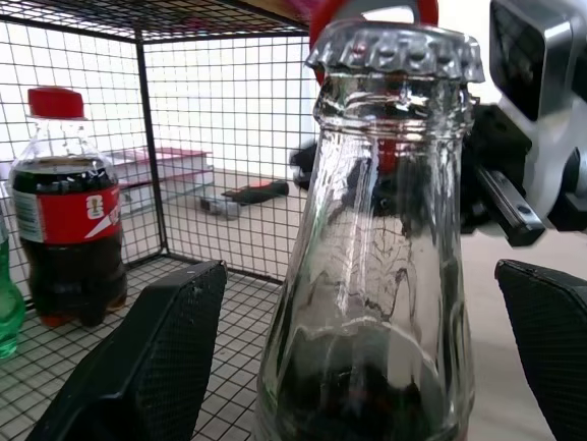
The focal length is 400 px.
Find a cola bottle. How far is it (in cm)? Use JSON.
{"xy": [64, 183], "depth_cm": 25.9}
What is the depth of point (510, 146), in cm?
17.0
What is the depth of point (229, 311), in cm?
31.9
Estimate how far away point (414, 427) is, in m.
0.08
